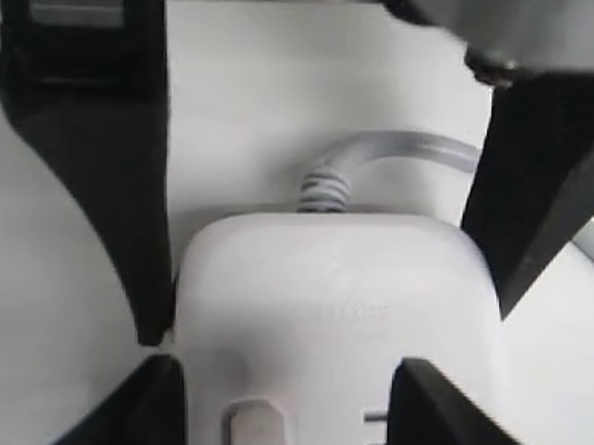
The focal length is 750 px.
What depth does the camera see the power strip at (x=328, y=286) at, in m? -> About 0.157 m
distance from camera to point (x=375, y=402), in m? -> About 0.150 m
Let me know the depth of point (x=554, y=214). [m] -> About 0.149 m
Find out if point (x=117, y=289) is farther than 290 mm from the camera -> No
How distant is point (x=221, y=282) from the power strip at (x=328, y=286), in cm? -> About 2.2 cm
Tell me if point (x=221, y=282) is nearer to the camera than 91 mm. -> No
